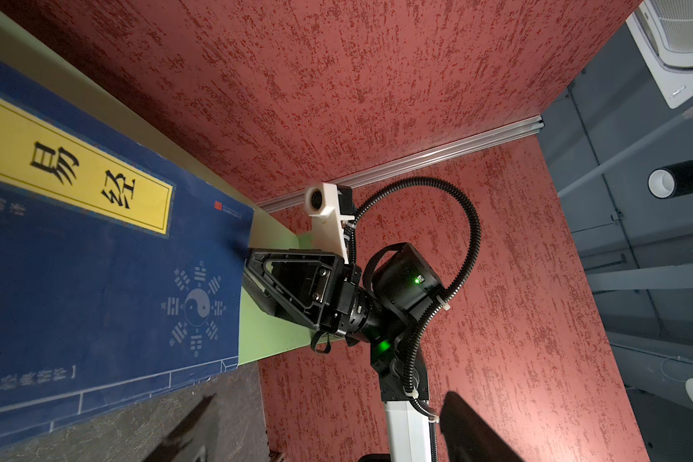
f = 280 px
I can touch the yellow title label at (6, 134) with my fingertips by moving 0.124m to the left, 0.076m up and 0.052m forward.
